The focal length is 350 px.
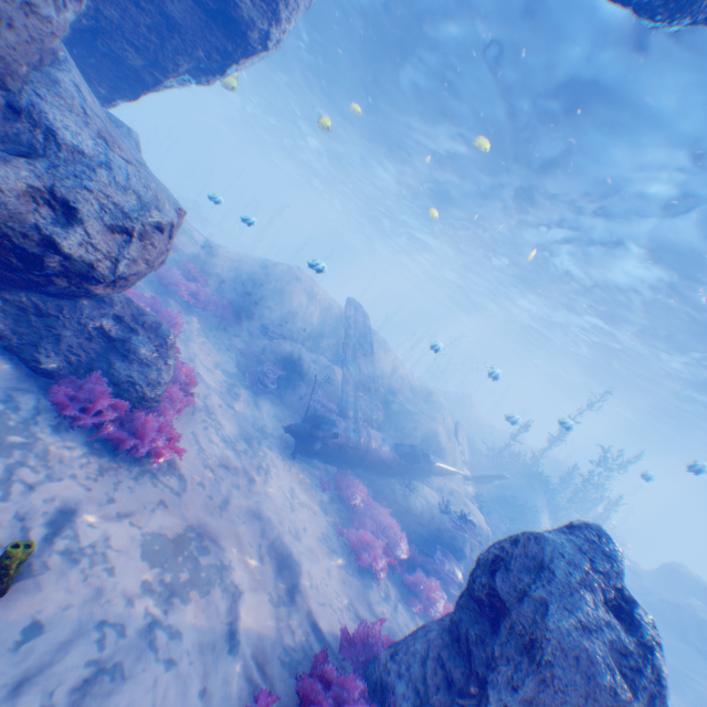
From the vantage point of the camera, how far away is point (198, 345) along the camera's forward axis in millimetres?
11648

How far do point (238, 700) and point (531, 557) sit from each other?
365cm

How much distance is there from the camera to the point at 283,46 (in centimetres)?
2045

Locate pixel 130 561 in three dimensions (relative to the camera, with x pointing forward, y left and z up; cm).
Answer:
(412, 260, -243)

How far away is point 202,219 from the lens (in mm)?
36500

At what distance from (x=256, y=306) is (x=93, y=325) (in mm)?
9420

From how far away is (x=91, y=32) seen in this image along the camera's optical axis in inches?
260

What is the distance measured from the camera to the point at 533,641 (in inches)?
145

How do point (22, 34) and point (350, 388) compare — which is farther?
point (350, 388)

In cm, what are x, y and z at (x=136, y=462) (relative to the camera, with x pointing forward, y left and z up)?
(552, 339, -170)

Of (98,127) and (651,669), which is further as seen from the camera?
(98,127)

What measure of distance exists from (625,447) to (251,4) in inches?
2897

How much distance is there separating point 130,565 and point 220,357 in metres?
8.58

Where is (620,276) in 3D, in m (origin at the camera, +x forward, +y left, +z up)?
(17.05, -12.87, 3.70)

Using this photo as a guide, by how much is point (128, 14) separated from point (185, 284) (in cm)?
724

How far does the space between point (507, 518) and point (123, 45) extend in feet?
72.3

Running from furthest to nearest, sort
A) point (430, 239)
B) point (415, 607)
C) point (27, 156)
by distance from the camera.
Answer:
point (430, 239)
point (415, 607)
point (27, 156)

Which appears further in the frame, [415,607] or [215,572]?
[415,607]

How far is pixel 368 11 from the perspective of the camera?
13398 mm

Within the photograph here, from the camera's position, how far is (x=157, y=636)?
145 inches

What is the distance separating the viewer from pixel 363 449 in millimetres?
11094

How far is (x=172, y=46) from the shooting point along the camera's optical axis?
707 cm

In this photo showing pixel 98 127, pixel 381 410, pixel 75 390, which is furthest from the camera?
pixel 381 410
